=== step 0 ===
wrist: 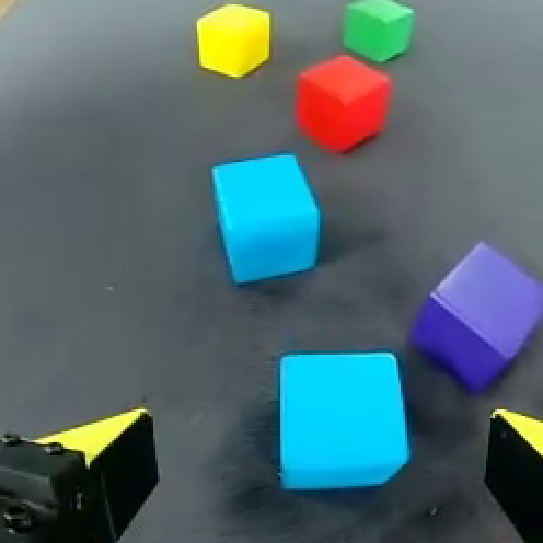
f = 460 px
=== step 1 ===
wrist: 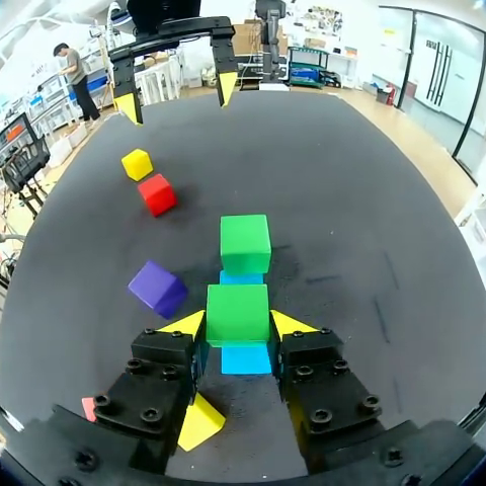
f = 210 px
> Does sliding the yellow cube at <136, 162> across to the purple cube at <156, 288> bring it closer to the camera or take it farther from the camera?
closer
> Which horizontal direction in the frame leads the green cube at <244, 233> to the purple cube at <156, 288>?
left
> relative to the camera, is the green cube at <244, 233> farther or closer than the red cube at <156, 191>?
closer
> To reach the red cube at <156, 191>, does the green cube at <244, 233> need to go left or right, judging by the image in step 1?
left
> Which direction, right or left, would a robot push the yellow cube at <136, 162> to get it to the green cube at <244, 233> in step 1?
right
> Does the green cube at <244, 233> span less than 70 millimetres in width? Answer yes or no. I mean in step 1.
yes
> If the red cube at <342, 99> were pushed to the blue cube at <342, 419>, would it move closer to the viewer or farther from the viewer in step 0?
closer
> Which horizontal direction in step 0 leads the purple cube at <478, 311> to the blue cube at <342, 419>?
left
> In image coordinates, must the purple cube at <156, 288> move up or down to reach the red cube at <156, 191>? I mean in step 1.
up
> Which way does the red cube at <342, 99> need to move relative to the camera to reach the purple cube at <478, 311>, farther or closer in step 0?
closer
